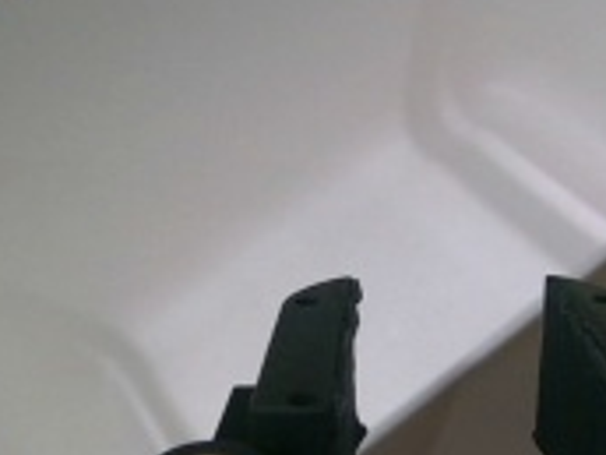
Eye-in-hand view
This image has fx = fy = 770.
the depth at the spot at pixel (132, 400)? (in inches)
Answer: around 11.9 inches
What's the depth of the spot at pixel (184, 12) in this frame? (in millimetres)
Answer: around 264 millimetres
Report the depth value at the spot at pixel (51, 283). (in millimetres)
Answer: around 290 millimetres
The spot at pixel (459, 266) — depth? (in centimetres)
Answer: around 29.9 centimetres
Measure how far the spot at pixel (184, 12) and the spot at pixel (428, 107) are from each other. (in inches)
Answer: around 4.7 inches
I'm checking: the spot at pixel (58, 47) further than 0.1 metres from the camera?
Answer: yes
